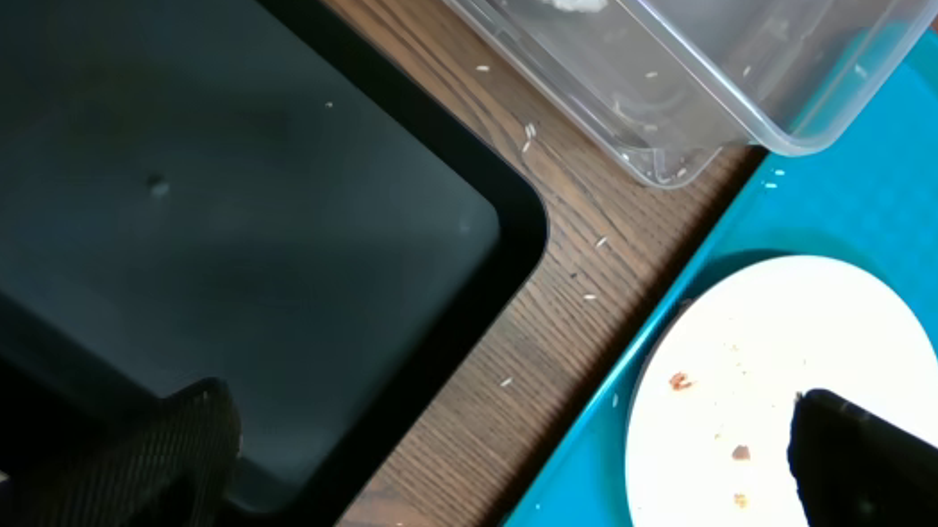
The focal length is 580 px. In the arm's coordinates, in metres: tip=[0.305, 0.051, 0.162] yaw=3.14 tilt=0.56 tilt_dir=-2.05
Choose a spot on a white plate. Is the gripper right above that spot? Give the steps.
White plate: at (801, 367)
Where the gripper would land: (408, 293)
Offset right in the picture: about 0.202 m
Offset up in the picture: about -0.042 m
Picture right, in the arm's axes = (cos(yaw), sin(yaw)) = (cos(3.14), sin(3.14)) = (-1.000, 0.002)
Picture up, in the arm's axes = (-sin(yaw), cos(yaw)) = (-0.002, -1.000)
Move = offset right * picture right + offset up * picture up = 0.202 * (-1.000, 0.002) + (-0.042) * (-0.002, -1.000) = (-0.202, 0.042) m
Target = tip + move = (0.305, 0.051) + (-0.202, 0.042) = (0.103, 0.093) m
Length of the move = sqrt((-0.202)^2 + 0.042^2) = 0.206 m
Lined up (within 0.02 m)? 0.206 >= 0.02, so no
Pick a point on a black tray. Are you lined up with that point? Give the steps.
Black tray: at (209, 190)
Where the gripper would land: (408, 293)
Offset right in the picture: about -0.081 m
Offset up in the picture: about 0.044 m
Picture right, in the arm's axes = (cos(yaw), sin(yaw)) = (cos(3.14), sin(3.14)) = (-1.000, 0.002)
Picture up, in the arm's axes = (-sin(yaw), cos(yaw)) = (-0.002, -1.000)
Move = offset right * picture right + offset up * picture up = -0.081 * (-1.000, 0.002) + 0.044 * (-0.002, -1.000) = (0.081, -0.044) m
Target = tip + move = (0.305, 0.051) + (0.081, -0.044) = (0.386, 0.007) m
Length of the move = sqrt(0.081^2 + (-0.044)^2) = 0.092 m
Lined up (within 0.02 m)? 0.092 >= 0.02, so no
